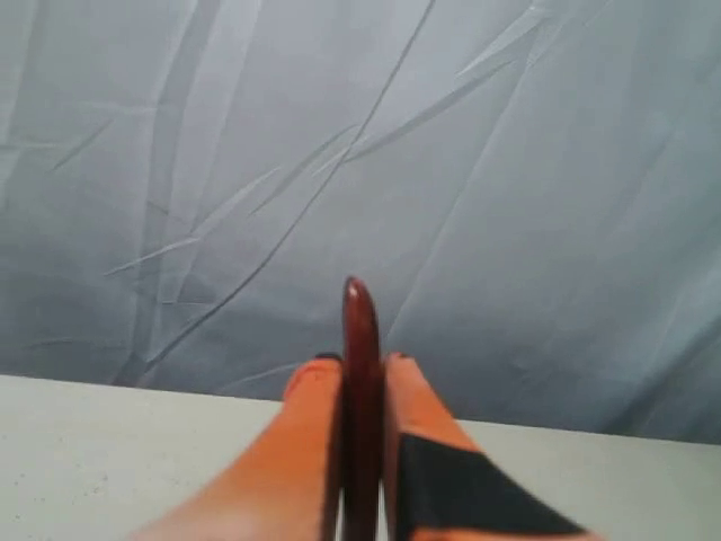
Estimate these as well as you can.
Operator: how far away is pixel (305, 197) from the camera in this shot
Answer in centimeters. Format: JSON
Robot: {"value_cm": 53.6}
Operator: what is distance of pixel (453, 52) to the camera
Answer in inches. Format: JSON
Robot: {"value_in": 20.6}
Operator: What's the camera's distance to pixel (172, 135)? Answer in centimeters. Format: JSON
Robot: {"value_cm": 46.8}
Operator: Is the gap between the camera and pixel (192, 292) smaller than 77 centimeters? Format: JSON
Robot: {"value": true}
